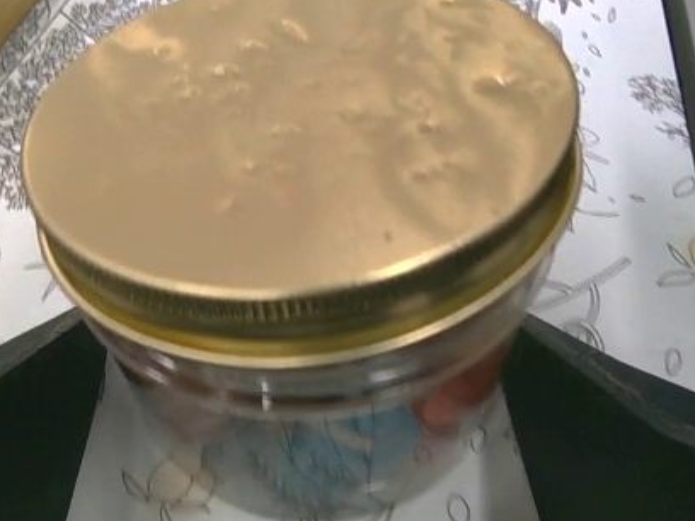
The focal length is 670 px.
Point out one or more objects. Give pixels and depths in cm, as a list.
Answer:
- round gold lid [304,143]: 8.8 cm

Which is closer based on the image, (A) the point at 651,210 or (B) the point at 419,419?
(B) the point at 419,419

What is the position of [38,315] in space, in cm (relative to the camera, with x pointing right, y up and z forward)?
(-7.4, -1.3, 15.6)

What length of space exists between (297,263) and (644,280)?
4.81 inches

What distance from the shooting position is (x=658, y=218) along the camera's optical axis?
0.593 ft

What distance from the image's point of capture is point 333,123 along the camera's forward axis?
0.298ft

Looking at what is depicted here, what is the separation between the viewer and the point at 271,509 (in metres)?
0.127

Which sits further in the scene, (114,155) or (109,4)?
(109,4)

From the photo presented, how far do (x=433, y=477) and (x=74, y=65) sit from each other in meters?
0.101

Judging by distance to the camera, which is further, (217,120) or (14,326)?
(14,326)

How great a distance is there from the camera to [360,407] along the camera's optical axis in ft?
0.300

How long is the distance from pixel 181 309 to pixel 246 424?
0.026 m

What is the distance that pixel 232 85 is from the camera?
0.098 m

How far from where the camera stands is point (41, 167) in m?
0.090

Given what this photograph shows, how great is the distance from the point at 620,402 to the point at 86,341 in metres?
0.100

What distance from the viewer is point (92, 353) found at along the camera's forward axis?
5.46 inches

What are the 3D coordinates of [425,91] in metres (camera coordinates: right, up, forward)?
(0.011, 0.024, 0.094)

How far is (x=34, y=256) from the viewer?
16.7cm
